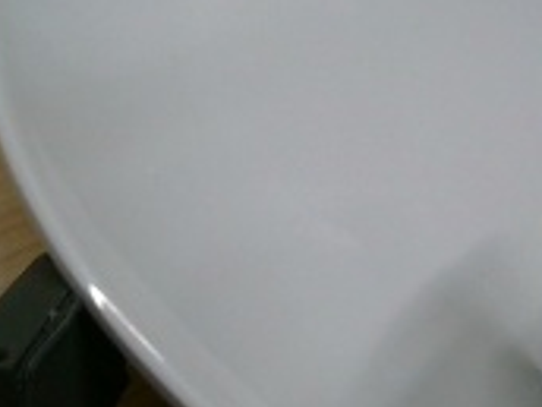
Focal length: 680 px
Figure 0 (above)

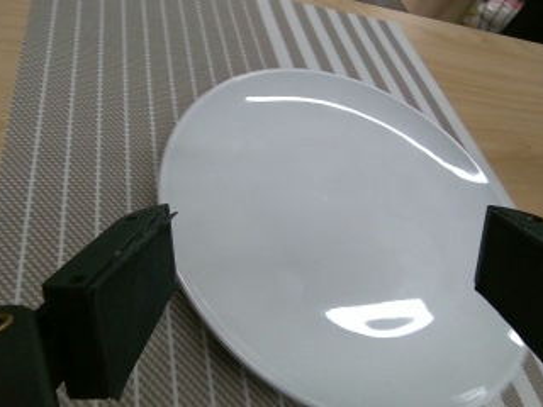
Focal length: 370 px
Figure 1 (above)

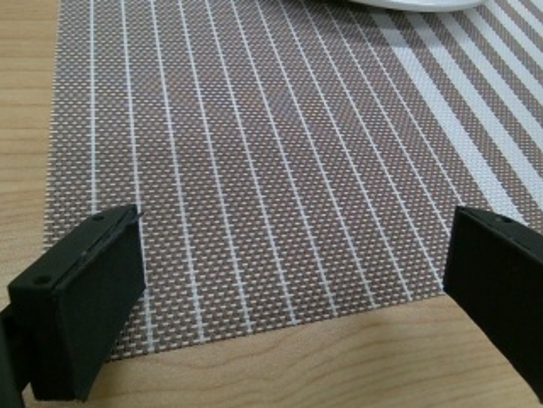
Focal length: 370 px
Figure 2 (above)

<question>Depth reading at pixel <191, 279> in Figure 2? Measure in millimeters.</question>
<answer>The depth is 107 mm.</answer>
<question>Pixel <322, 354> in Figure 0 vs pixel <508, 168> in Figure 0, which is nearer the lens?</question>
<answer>It's pixel <322, 354> in Figure 0.</answer>
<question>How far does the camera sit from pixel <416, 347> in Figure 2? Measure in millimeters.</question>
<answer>The depth is 111 mm.</answer>
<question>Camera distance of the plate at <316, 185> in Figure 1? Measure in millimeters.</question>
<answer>Maybe 206 mm.</answer>
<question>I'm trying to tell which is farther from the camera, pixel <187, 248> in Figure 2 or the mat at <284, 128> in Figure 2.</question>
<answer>Farther: the mat at <284, 128> in Figure 2</answer>
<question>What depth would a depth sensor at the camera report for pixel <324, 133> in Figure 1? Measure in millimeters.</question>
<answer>Approximately 230 mm.</answer>
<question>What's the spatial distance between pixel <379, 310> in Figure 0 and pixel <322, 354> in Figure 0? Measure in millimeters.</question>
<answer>Best guess: 12 mm.</answer>
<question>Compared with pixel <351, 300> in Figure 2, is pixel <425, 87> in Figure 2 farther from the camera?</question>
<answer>yes</answer>
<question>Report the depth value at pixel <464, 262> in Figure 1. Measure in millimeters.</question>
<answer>207 mm from the camera.</answer>
